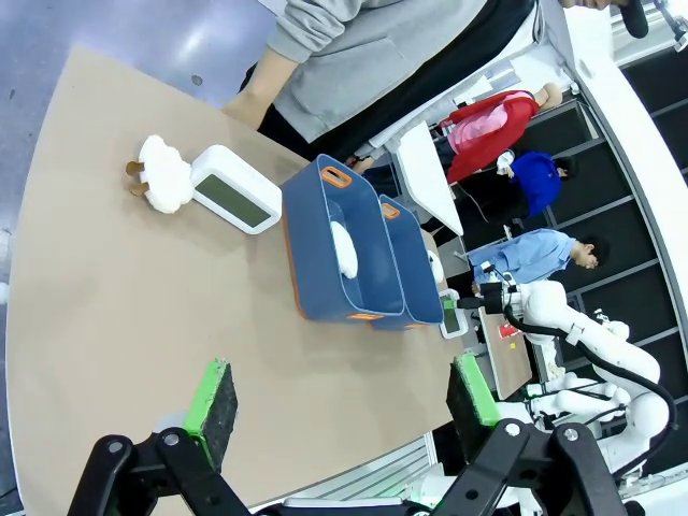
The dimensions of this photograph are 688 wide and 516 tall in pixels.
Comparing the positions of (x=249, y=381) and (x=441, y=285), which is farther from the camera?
(x=441, y=285)

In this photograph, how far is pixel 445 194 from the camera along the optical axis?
177.7 cm

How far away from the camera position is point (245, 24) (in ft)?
7.967

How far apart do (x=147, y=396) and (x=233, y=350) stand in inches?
5.42

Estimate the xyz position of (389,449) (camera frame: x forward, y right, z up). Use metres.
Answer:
(0.671, 0.086, -0.349)

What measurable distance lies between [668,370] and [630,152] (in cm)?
225.1

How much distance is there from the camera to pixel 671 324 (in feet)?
9.451

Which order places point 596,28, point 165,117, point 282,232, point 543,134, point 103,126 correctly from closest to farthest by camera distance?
point 103,126 → point 165,117 → point 282,232 → point 596,28 → point 543,134

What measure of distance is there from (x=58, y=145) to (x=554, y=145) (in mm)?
4343

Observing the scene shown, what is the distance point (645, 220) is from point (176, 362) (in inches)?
165.37

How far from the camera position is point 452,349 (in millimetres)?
1096

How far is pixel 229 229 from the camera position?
1.773 ft

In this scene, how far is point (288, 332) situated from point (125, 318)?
0.257 m

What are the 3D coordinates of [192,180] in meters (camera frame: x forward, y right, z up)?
(0.470, -0.194, 0.108)

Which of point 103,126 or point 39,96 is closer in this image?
point 103,126

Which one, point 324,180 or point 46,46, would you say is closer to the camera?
point 324,180

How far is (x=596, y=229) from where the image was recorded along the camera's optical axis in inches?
133.45

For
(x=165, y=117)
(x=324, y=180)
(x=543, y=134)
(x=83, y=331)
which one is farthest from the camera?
(x=543, y=134)

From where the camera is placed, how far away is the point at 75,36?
1249 millimetres

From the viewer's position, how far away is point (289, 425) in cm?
50.2

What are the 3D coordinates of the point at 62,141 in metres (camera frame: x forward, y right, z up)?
(0.349, -0.322, 0.141)

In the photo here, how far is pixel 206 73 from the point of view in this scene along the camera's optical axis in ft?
6.365

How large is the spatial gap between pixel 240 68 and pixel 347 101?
184.4cm
